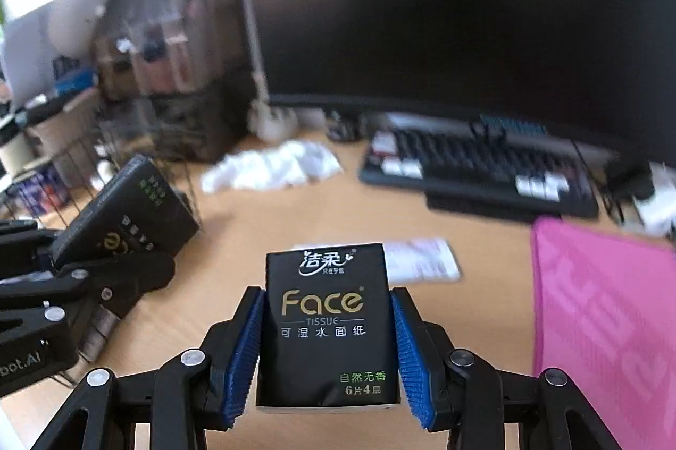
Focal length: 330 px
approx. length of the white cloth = 0.192m
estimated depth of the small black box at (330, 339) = 0.104m
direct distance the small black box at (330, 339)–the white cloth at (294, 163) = 0.346m
